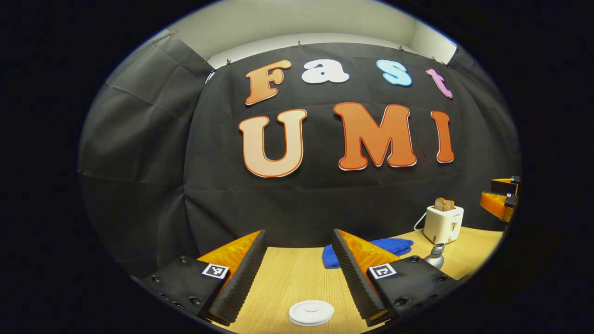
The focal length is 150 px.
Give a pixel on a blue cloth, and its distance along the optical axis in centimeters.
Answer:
(392,245), 42.4 centimeters

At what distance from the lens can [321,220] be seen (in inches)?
23.52

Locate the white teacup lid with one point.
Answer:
(311, 313)

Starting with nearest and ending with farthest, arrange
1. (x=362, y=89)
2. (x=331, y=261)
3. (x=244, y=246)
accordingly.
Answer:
(x=244, y=246), (x=331, y=261), (x=362, y=89)

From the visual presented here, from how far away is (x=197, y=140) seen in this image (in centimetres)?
64.1

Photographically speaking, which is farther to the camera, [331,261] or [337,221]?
[337,221]

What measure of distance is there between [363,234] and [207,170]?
31.98 inches

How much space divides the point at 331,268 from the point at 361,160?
1.599ft

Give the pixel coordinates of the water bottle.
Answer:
(436, 255)

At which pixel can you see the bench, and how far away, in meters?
(297,278), 0.364 meters

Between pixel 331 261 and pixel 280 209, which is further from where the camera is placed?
pixel 280 209

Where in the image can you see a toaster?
[443, 222]

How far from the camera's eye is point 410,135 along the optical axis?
495mm

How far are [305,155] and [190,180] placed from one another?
59.7cm

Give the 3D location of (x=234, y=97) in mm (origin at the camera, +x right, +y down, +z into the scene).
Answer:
(-348, -448, 663)

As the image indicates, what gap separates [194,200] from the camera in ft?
1.993

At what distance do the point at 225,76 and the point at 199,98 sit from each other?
0.724 feet

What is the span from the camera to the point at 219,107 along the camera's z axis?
0.660 metres

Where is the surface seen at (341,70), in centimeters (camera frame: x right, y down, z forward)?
(21.5, -56.2, 55.7)

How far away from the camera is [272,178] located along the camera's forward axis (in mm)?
620

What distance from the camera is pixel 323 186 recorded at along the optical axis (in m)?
0.592

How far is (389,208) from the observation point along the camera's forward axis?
53.0 centimetres
